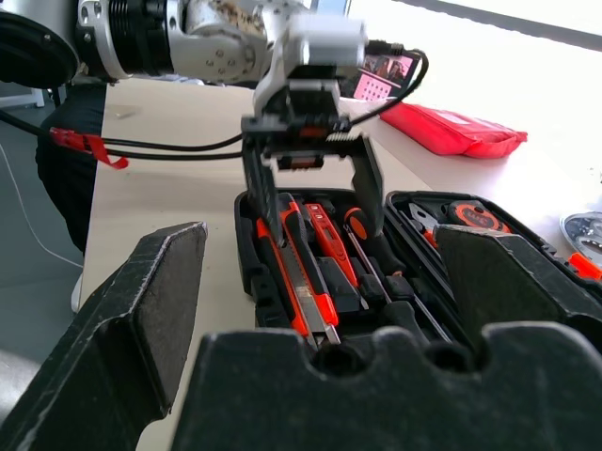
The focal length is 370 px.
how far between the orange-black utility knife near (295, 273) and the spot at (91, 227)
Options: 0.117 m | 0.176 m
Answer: 0.176 m
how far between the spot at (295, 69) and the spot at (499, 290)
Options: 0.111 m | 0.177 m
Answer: 0.177 m
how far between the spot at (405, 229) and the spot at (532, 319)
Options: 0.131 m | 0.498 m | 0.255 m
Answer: 0.255 m
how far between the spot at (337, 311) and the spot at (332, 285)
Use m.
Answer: 0.021 m
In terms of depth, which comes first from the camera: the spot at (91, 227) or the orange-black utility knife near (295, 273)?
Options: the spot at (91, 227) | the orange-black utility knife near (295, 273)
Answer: the orange-black utility knife near (295, 273)
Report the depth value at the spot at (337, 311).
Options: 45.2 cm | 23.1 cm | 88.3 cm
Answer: 23.1 cm
